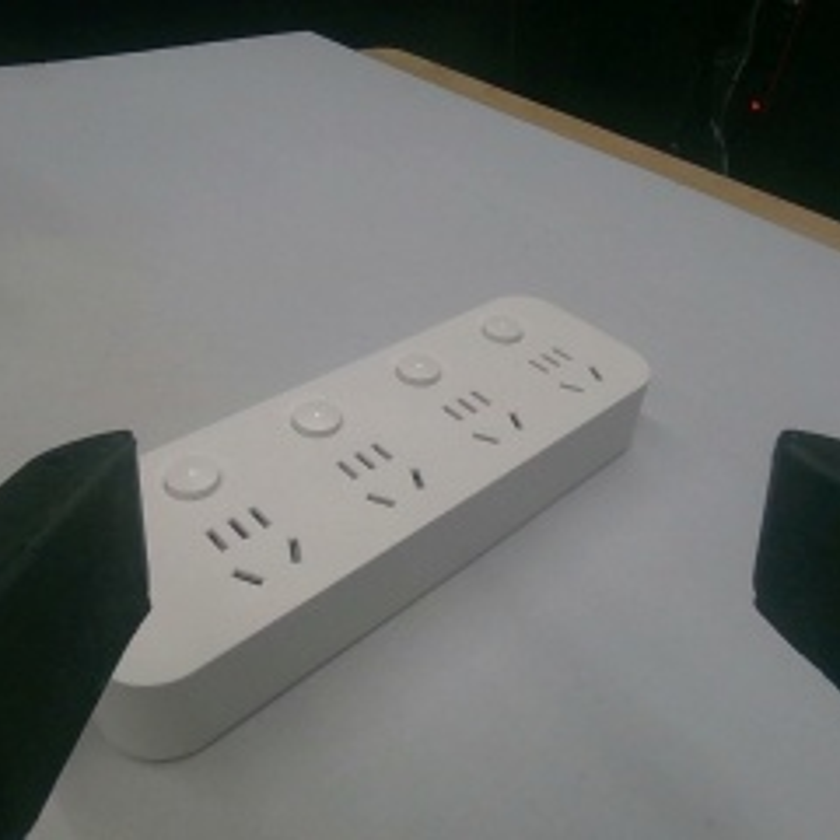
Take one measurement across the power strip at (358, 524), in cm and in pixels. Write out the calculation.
Real size ≈ 7.1 cm
Edges: (272, 401), (410, 599)
Size in pixels = √((410 - 272)² + (599 - 401)²) = 241 px
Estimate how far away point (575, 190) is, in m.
0.460
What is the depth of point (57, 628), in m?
0.072
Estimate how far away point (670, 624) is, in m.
0.218
